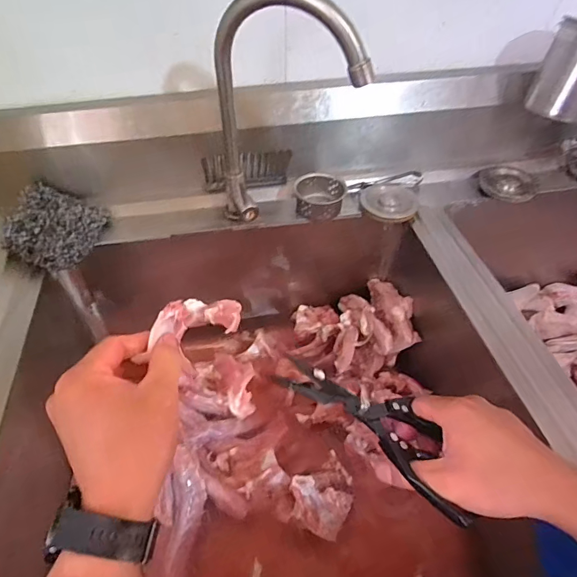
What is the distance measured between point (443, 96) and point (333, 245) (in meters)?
0.271

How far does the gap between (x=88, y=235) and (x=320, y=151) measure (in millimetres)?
376

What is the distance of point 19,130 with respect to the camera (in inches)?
22.57

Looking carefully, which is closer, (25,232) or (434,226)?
(25,232)

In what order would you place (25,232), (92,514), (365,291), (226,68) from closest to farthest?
(92,514), (226,68), (25,232), (365,291)

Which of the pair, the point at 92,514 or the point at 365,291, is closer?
the point at 92,514

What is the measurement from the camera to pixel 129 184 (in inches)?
25.80

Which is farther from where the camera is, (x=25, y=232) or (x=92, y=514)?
(x=25, y=232)

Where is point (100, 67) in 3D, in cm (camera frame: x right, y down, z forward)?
(-24.7, -29.0, 55.8)

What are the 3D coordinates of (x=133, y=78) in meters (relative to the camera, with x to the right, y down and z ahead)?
(-0.209, -0.281, 0.571)

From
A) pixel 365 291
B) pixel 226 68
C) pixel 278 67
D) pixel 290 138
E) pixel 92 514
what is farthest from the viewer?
pixel 365 291

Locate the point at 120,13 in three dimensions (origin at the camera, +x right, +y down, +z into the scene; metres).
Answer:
(-0.206, -0.337, 0.522)

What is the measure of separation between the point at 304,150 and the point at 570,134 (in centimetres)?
38.1

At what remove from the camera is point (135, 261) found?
2.212ft

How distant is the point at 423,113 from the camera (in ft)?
2.115

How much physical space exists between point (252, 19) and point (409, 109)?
250 millimetres

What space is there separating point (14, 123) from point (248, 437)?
53.9 centimetres

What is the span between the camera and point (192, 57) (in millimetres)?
556

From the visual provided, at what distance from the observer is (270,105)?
23.62 inches

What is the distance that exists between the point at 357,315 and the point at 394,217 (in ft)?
0.511

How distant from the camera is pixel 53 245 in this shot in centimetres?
53.4

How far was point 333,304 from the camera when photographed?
76.2 cm

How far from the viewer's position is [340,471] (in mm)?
574
